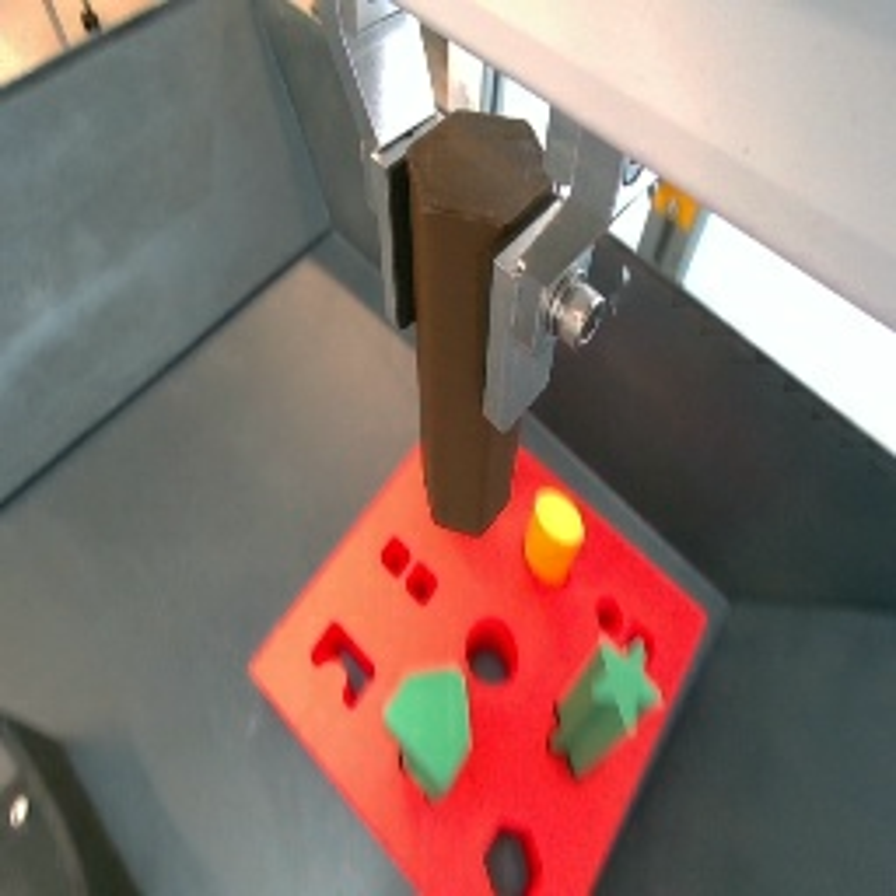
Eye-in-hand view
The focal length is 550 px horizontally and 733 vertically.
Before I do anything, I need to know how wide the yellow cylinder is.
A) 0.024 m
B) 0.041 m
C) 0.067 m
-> B
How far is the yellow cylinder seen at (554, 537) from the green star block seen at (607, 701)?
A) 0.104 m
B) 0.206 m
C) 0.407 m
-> A
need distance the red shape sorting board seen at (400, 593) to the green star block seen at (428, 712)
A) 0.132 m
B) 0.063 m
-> A
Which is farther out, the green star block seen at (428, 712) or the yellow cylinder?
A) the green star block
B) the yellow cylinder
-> B
